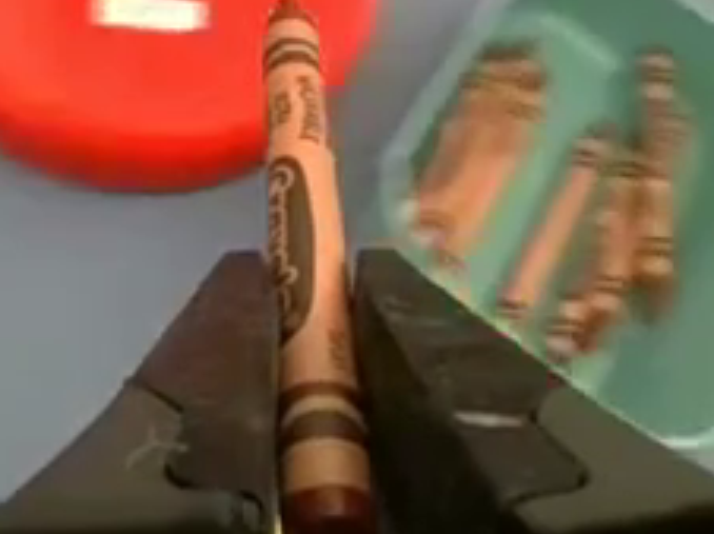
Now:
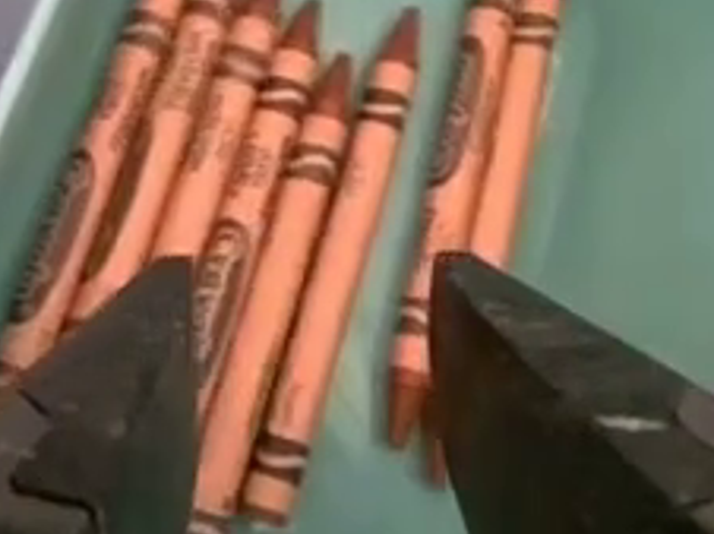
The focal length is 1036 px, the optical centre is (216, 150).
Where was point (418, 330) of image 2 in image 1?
[594, 269]
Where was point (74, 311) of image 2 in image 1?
[428, 200]
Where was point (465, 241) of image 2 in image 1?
[625, 235]
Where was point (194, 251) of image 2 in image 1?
[489, 192]
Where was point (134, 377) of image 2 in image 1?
on the gripper
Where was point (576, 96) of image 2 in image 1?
[693, 184]
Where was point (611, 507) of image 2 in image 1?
on the gripper
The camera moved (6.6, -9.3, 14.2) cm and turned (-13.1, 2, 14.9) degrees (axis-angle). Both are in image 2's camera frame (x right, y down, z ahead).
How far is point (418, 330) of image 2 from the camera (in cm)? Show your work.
Same point in image 1: (594, 269)
Lens distortion: small
Without the rotation = (594, 269) rotated by (13.1, -2, -14.9) degrees = (545, -63)
Disparity in y = -63 − 330 = -393 px
Pixels from centre = -63 − 150 = -213 px
Depth = (focal length × move down − pixels from centre × move ahead) ÷ disparity = (1036 × (-9.3) − (-213) × 14.2) ÷ (-393) = (-9634.8 − (-3024.6)) ÷ (-393) = -6610.2 ÷ (-393) = 16.8 cm
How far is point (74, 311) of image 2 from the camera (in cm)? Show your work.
Same point in image 1: (428, 200)
Lens distortion: small
Without the rotation = (428, 200) rotated by (13.1, -2, -14.9) degrees = (370, -89)
Disparity in y = -89 − 311 = -400 px
Pixels from centre = -89 − 150 = -239 px
Depth = (focal length × move down − pixels from centre × move ahead) ÷ disparity = (1036 × (-9.3) − (-239) × 14.2) ÷ (-400) = (-9634.8 − (-3393.8)) ÷ (-400) = -6241 ÷ (-400) = 15.6 cm
